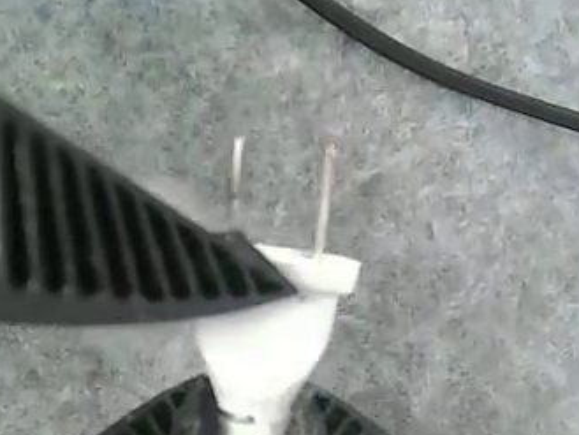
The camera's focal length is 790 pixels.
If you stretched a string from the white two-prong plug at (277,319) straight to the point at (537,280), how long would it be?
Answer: Around 133 mm
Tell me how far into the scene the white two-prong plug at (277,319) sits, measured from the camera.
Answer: Around 121 mm
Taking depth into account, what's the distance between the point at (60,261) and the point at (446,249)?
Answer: Around 160 mm
